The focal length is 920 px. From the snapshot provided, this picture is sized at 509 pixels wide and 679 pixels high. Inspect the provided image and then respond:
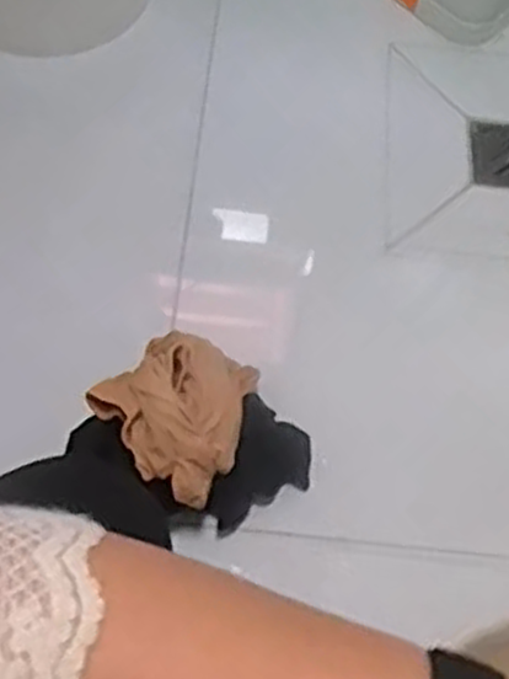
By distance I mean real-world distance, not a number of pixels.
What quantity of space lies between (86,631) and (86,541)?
0.099 ft

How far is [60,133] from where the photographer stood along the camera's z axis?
1.00 metres

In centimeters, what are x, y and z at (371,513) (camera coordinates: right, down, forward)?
(11.0, 16.1, 88.4)

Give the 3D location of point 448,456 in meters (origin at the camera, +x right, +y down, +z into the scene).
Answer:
(0.191, 0.114, 0.922)

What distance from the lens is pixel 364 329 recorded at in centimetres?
96.0

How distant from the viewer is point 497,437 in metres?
0.93

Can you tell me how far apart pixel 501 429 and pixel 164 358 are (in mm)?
360

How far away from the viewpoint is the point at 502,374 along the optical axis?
957 millimetres

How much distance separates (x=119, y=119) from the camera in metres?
1.01

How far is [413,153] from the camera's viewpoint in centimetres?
106.1

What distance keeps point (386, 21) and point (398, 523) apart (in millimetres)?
639

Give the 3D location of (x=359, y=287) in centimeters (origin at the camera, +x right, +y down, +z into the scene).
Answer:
(11.2, -5.7, 97.9)

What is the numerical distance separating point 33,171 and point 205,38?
290 mm

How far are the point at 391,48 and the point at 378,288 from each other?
0.35 metres

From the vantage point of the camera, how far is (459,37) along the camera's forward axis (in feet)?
3.77

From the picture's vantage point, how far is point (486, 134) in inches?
42.82

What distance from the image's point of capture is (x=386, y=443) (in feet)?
3.01
